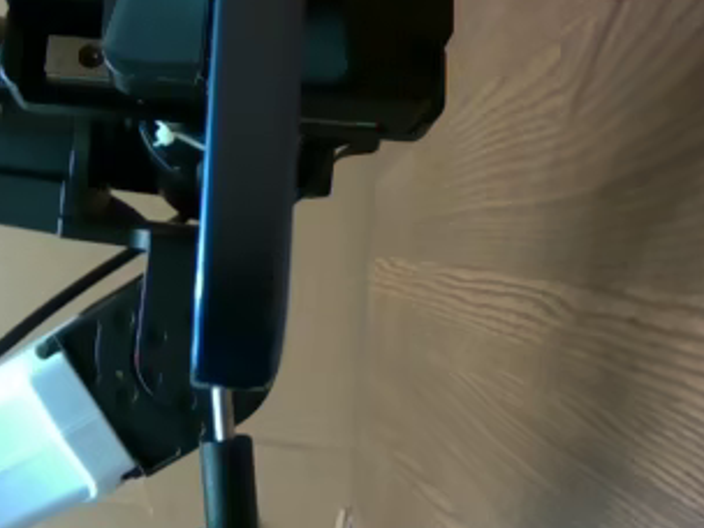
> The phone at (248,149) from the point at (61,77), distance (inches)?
4.8 inches
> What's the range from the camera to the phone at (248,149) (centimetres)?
6.1 centimetres
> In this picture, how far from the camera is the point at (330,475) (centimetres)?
81.9 centimetres
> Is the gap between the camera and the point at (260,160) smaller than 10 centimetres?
Yes
